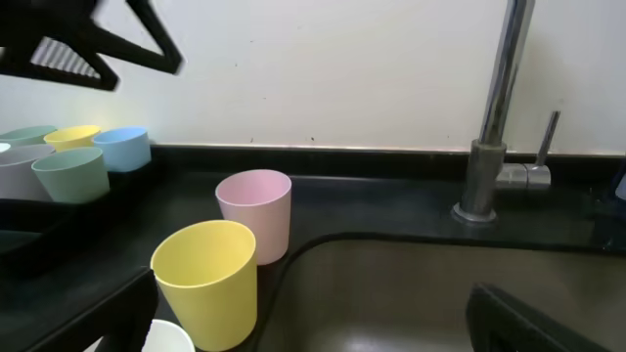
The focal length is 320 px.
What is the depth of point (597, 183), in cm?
45.7
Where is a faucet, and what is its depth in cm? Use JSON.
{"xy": [499, 117], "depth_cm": 35.6}
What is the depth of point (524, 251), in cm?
34.5
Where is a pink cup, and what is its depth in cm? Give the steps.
Location: (256, 214)
Edge pixels: (223, 217), (290, 217)
Apparent size = 290 - 223 = 67 px
True size ≈ 6.5 cm
Depth = focal length · true size / apparent size = 320 · 6.5 / 67 = 31.0 cm
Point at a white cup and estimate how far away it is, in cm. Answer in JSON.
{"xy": [168, 338], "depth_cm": 25.1}
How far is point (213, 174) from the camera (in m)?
0.54
